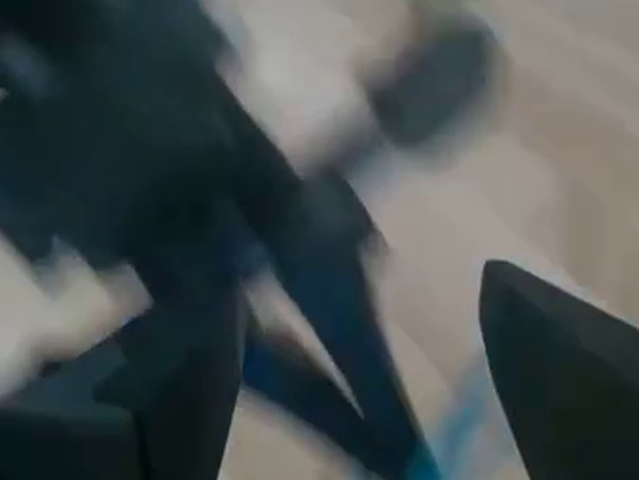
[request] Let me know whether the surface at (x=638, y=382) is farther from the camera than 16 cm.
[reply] no
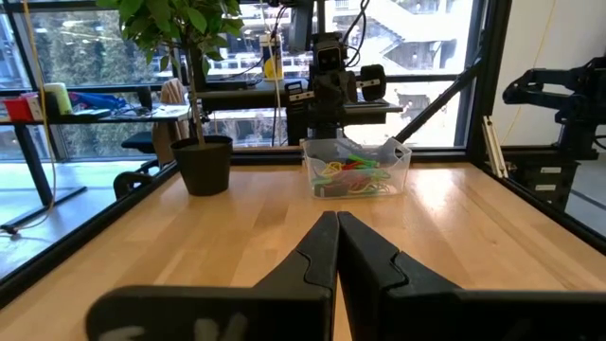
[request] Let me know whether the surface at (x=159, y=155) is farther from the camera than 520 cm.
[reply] no
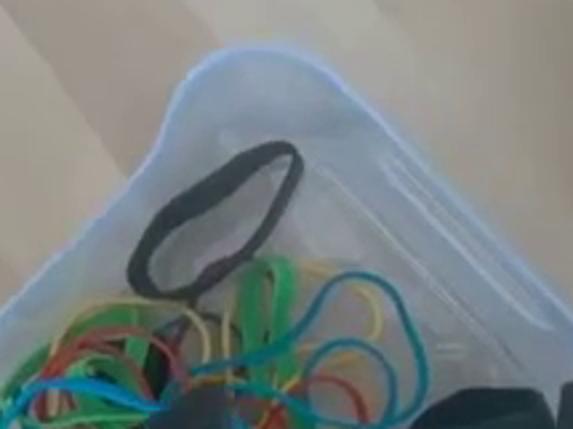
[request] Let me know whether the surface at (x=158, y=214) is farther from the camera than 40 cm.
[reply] no
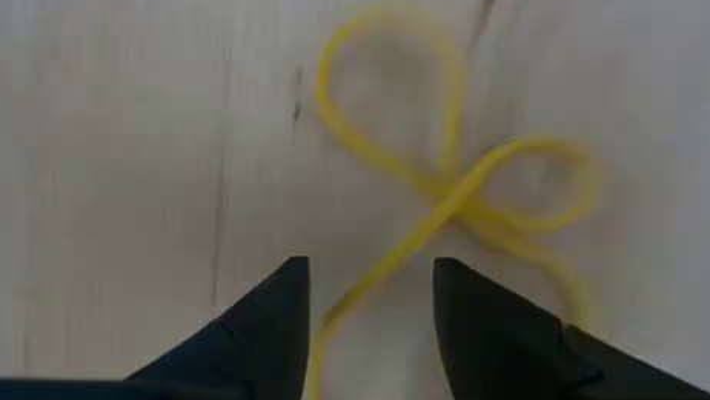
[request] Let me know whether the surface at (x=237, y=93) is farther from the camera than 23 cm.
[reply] no
